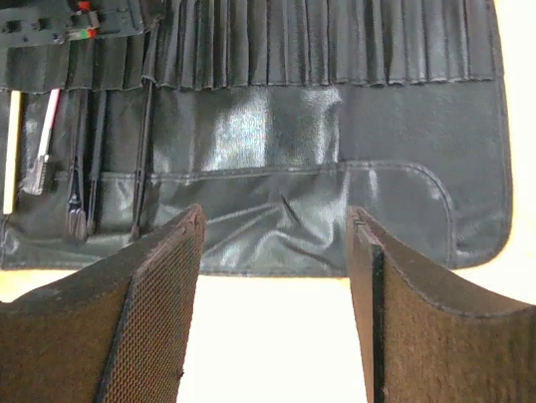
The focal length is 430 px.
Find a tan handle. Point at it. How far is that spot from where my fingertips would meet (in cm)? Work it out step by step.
Where the fingertips would meet: at (275, 217), depth ≈ 14.9 cm
Tan handle: at (13, 164), depth ≈ 32.3 cm
Forward = object depth − fingertip depth = 32.3 − 14.9 = 17.4 cm
Right of the fingertips ≈ -20.6 cm
Down from the fingertips ≈ -1.7 cm
Straight-line distance = √(forward² + right² + down²) = √(17.4² + (-20.6)² + (-1.7)²) = 27.0 cm
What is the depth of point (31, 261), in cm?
31.7
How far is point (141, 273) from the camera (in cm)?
8.7
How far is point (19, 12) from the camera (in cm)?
23.5
